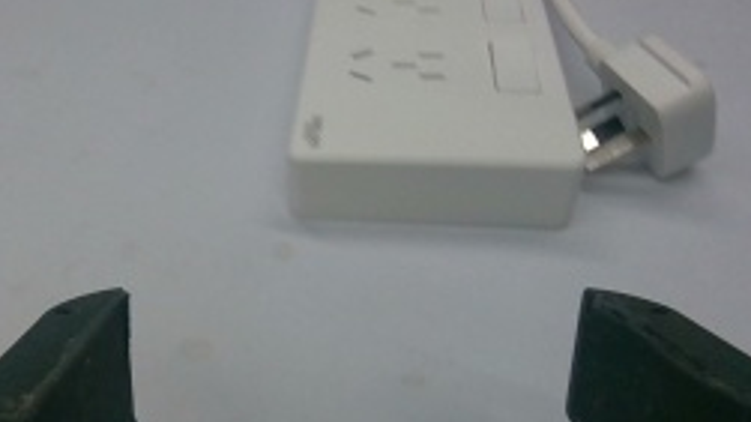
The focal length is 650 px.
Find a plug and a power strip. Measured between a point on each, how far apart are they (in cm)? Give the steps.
Plug: at (647, 121), depth ≈ 19.5 cm
Power strip: at (435, 136), depth ≈ 19.3 cm
Offset across the image ≈ 6.5 cm
Depth offset = 19.5 − 19.3 = 0.2 cm
Distance = √(offset across the image² + depth offset²) = √(6.5² + 0.2²) = 6.5 cm
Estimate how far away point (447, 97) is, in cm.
20.5
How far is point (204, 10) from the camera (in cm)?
30.3
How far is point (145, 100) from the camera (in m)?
0.258
